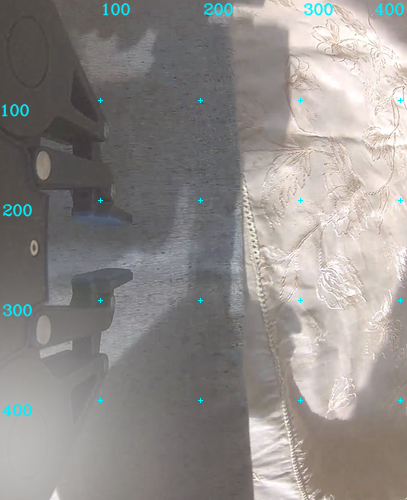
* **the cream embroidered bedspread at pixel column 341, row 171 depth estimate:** 0.231 m.
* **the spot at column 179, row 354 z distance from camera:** 0.189 m.
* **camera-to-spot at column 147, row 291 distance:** 0.182 m.
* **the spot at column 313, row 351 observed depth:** 0.235 m.
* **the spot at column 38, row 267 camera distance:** 0.058 m.
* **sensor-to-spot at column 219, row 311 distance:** 0.193 m.
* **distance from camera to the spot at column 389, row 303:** 0.265 m.
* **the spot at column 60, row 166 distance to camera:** 0.065 m.
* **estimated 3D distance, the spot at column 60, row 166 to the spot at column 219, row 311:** 0.152 m.
